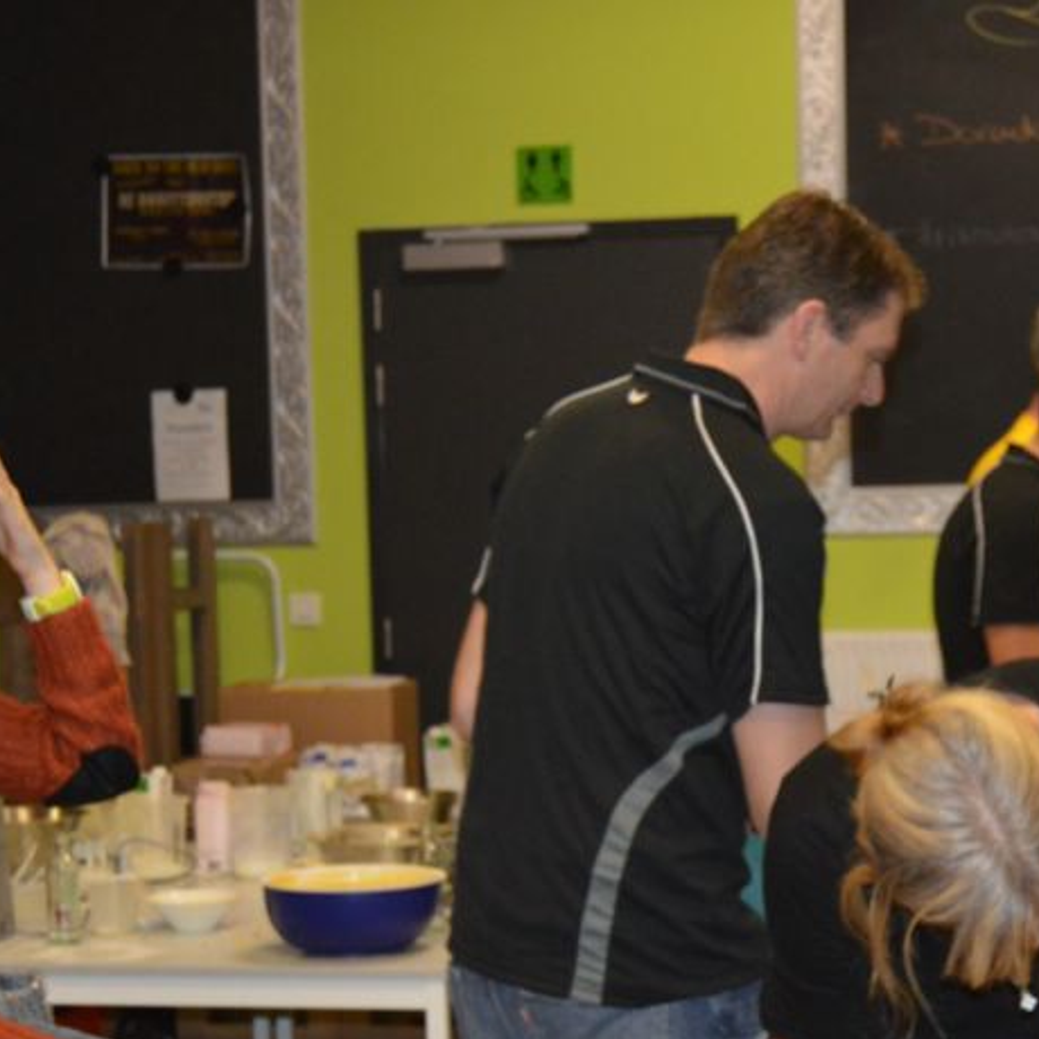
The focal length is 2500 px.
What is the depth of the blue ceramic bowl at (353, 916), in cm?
381.6
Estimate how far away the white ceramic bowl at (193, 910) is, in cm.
403.1
